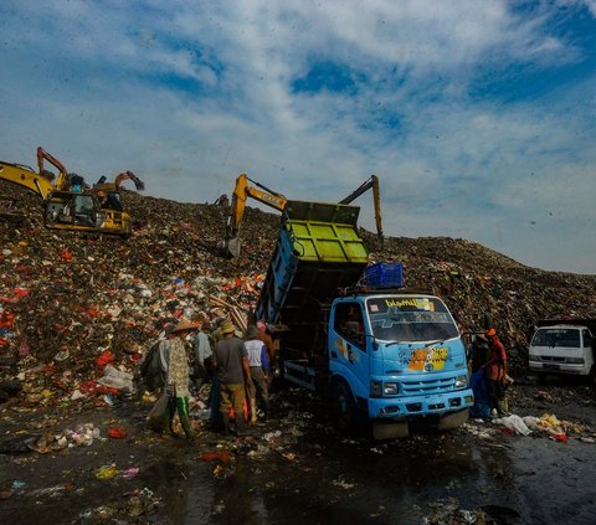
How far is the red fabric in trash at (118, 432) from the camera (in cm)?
651.2
